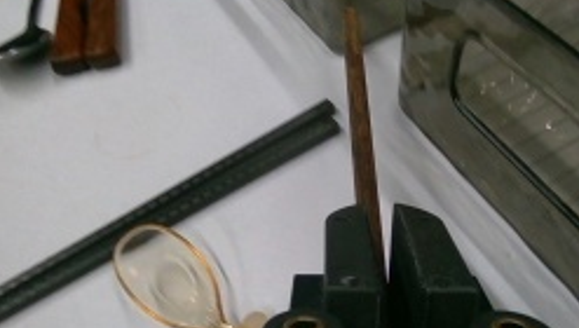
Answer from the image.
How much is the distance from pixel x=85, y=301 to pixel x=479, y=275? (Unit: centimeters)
13.9 cm
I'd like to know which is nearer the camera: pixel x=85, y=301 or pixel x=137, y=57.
pixel x=85, y=301
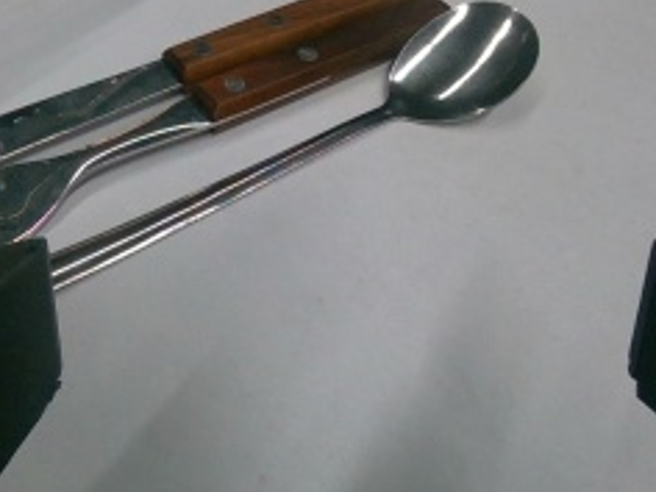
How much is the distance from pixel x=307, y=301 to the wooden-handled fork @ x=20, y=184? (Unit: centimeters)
7.6 cm
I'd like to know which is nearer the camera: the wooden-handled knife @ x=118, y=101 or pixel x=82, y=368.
pixel x=82, y=368
